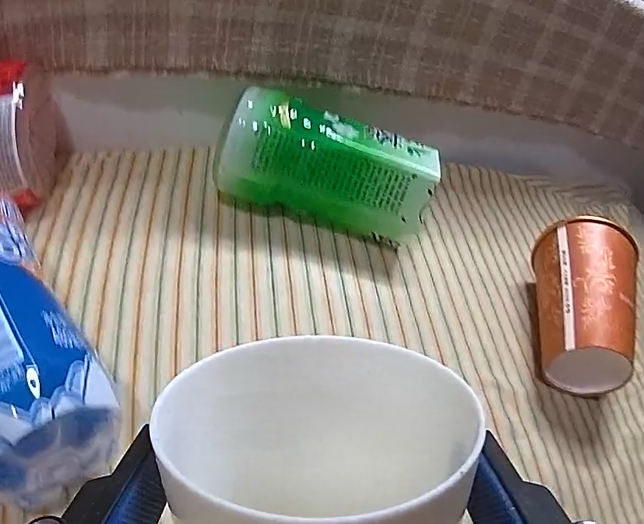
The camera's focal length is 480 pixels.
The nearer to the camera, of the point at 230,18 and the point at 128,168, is the point at 230,18.
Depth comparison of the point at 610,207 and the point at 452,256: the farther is the point at 610,207.
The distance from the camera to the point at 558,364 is 229 millimetres.
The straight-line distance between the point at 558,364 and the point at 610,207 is 254 millimetres.
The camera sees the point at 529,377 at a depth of 248 millimetres.
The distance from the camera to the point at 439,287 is 277 millimetres.
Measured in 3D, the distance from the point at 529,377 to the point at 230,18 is 264 millimetres.
